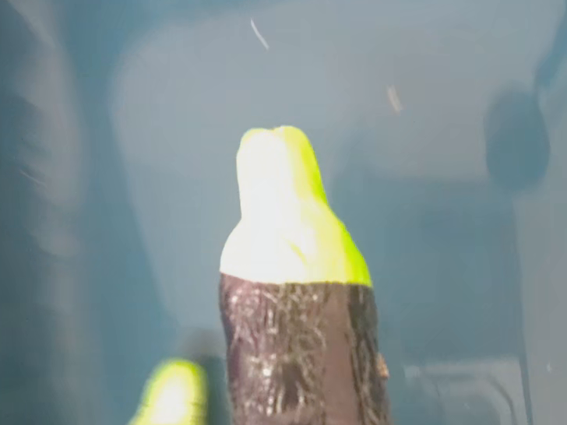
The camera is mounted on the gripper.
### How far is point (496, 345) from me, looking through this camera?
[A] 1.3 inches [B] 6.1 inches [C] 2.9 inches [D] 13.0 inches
B

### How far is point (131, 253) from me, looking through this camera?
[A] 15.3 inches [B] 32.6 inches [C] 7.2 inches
C

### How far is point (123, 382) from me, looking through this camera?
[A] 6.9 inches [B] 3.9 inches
A

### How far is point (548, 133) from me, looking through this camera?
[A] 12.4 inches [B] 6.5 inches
B

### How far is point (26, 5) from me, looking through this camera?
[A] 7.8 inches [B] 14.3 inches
A

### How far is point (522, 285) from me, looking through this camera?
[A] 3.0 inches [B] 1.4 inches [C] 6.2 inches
C

